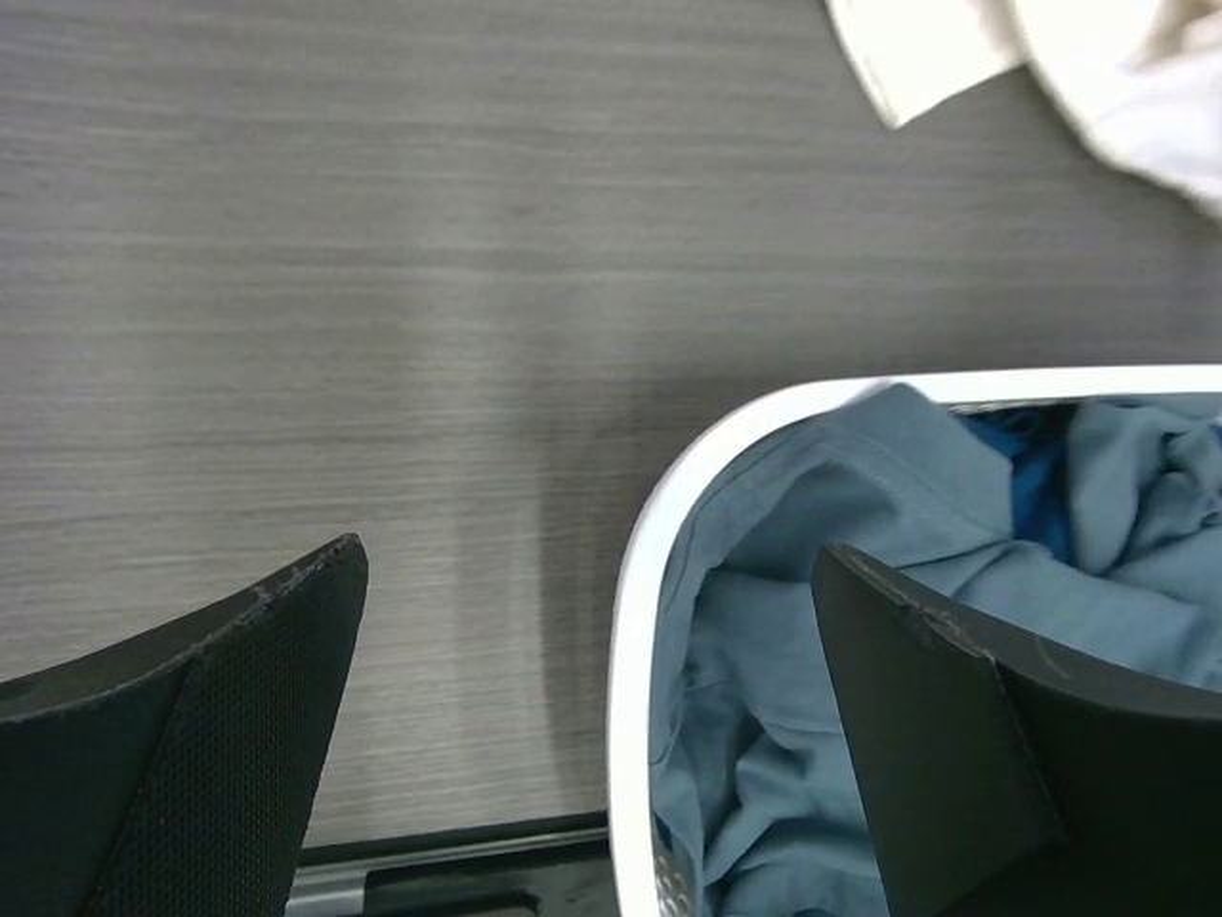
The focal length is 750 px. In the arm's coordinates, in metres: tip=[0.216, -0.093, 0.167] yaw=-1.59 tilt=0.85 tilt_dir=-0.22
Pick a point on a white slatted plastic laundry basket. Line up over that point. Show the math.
White slatted plastic laundry basket: pixel (652, 889)
Where the gripper would land: (514, 492)
Gap right in the image ≈ 0.032 m
Gap up in the image ≈ -0.114 m
Image right, in the arm's axes = (cos(yaw), sin(yaw)) = (cos(-1.59), sin(-1.59)) = (-0.019, -1.000)
Image up, in the arm's axes = (-sin(yaw), cos(yaw)) = (1.000, -0.019)
Move = gap right · image right + gap up · image up = 0.032 · (-0.019, -1.000) + (-0.114) · (1.000, -0.019) = (-0.115, -0.030) m
New position = tip + move = (0.216, -0.093) + (-0.115, -0.030) = (0.101, -0.123) m
Distance to move = √((-0.115)² + (-0.030)²) = 0.119 m
Lined up already (within 0.02 m)? 0.119 ≥ 0.02, so no
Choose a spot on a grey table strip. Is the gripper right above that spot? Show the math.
Grey table strip: pixel (405, 272)
Where the gripper would land: (514, 492)
Gap right in the image ≈ -0.040 m
Gap up in the image ≈ 0.082 m
Image right, in the arm's axes = (cos(yaw), sin(yaw)) = (cos(-1.59), sin(-1.59)) = (-0.019, -1.000)
Image up, in the arm's axes = (-sin(yaw), cos(yaw)) = (1.000, -0.019)
Move = gap right · image right + gap up · image up = -0.040 · (-0.019, -1.000) + 0.082 · (1.000, -0.019) = (0.083, 0.038) m
New position = tip + move = (0.216, -0.093) + (0.083, 0.038) = (0.299, -0.055) m
Distance to move = √(0.083² + 0.038²) = 0.091 m
Lined up (within 0.02 m)? 0.091 ≥ 0.02, so no
